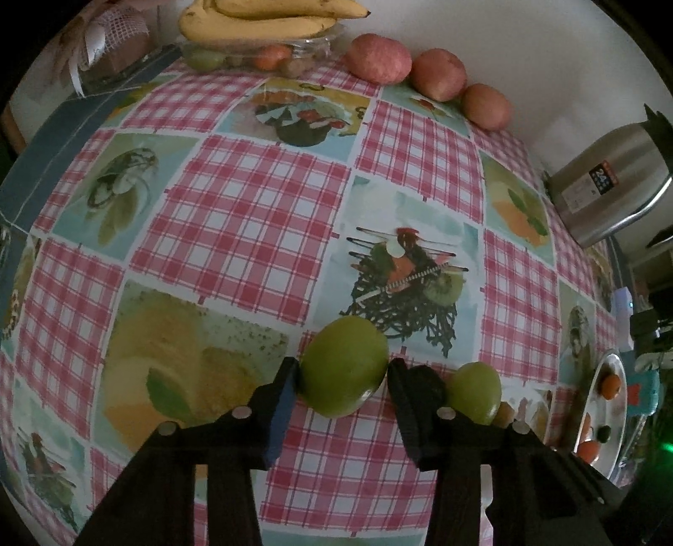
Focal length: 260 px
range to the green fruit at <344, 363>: 4 inches
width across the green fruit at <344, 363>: 2 inches
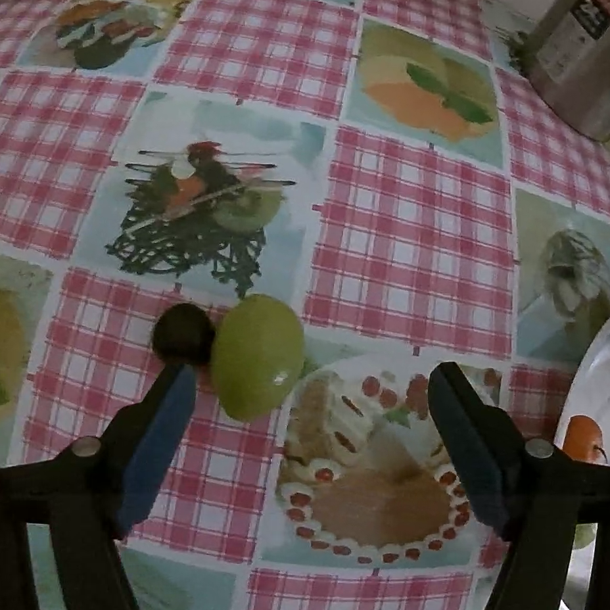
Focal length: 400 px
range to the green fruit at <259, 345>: 6 inches
